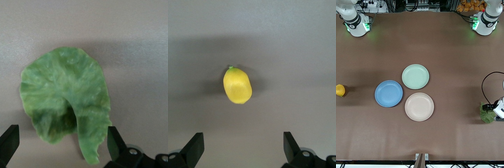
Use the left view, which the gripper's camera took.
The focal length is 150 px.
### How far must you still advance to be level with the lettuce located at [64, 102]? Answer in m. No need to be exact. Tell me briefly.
0.02 m ahead.

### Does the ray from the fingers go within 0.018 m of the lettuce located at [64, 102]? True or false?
False

